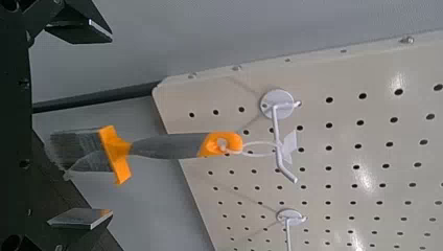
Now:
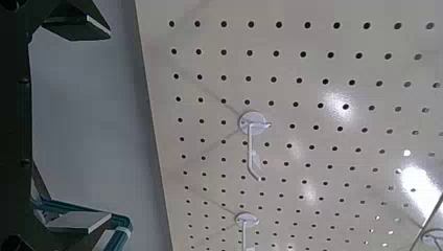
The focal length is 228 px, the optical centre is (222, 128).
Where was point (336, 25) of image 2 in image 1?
[358, 145]
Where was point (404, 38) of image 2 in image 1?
[433, 150]
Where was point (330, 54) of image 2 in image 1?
[356, 166]
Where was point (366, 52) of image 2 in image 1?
[393, 163]
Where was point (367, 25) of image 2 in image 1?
[390, 143]
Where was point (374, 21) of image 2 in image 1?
[397, 140]
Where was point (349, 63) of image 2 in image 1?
[376, 172]
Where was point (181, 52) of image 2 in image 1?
[216, 173]
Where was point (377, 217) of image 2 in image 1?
out of view
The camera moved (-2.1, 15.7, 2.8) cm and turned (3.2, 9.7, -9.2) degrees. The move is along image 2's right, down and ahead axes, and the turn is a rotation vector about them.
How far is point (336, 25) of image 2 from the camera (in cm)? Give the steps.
In image 1: (358, 145)
Lens distortion: small
Corrected for the turn = (358, 145) rotated by (-3.2, -9.7, 9.2) degrees = (306, 173)
Parallax in y = 173 - 25 = 148 px
Pixels from centre = 173 - 128 = 45 px
Depth = (focal length * move down - pixels from centre * move ahead) / parallax = (228 * 15.7 - 45 * 2.8) / 148 = (3579.6 - 126) / 148 = 3453.6 / 148 = 23.3 cm
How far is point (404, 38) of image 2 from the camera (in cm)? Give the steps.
In image 1: (433, 150)
Lens distortion: small
Corrected for the turn = (433, 150) rotated by (-3.2, -9.7, 9.2) degrees = (366, 186)
Parallax in y = 186 - 38 = 148 px
Pixels from centre = 186 - 128 = 58 px
Depth = (focal length * move down - pixels from centre * move ahead) / parallax = (228 * 15.7 - 58 * 2.8) / 148 = (3579.6 - 162.4) / 148 = 3417.2 / 148 = 23.1 cm
